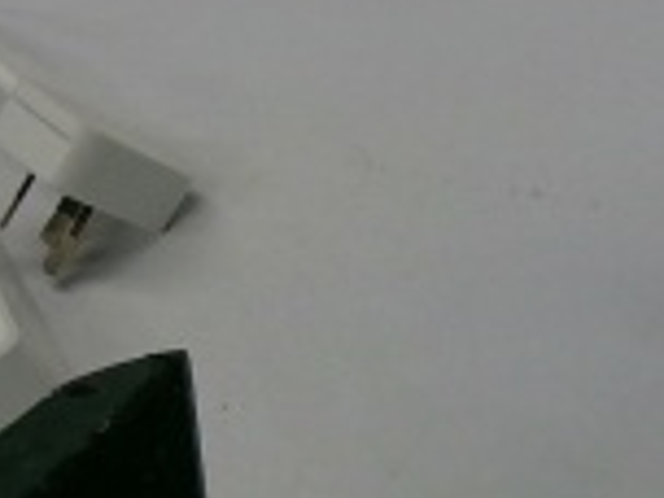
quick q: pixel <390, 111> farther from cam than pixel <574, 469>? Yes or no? yes
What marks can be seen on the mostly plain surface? A few small faint specks
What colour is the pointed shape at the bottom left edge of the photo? It is a very dark green, almost black.
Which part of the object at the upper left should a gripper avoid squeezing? Its metal prongs
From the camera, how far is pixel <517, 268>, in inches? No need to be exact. 8 in
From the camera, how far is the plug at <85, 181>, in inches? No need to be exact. 9 in
